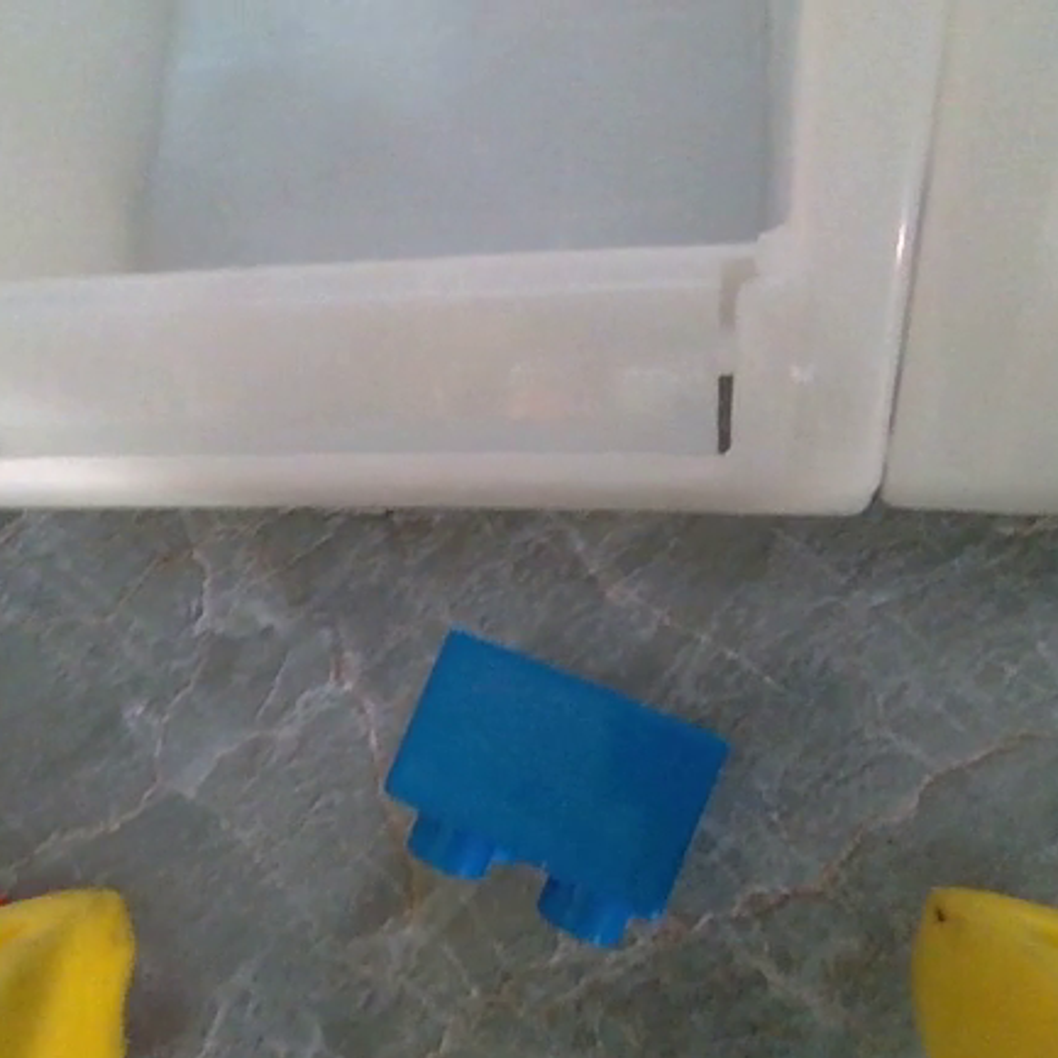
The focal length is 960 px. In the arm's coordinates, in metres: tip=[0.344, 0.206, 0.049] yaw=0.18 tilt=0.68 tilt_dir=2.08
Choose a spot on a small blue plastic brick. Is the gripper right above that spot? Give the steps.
Small blue plastic brick: pixel (560, 785)
Where the gripper would land: (535, 930)
Error right in the picture ~ 0.003 m
Error up in the picture ~ 0.014 m
Picture right, in the arm's axes = (cos(yaw), sin(yaw)) = (cos(0.18), sin(0.18)) = (0.984, 0.179)
Picture up, in the arm's axes = (-sin(yaw), cos(yaw)) = (-0.179, 0.984)
Move = error right * picture right + error up * picture up = 0.003 * (0.984, 0.179) + 0.014 * (-0.179, 0.984) = (0.000, 0.014) m
New position = tip + move = (0.344, 0.206) + (0.000, 0.014) = (0.344, 0.220) m
Length of the move = sqrt(0.000**2 + 0.014**2) = 0.014 m
Lined up (within 0.02 m)? 0.014 < 0.02, so yes
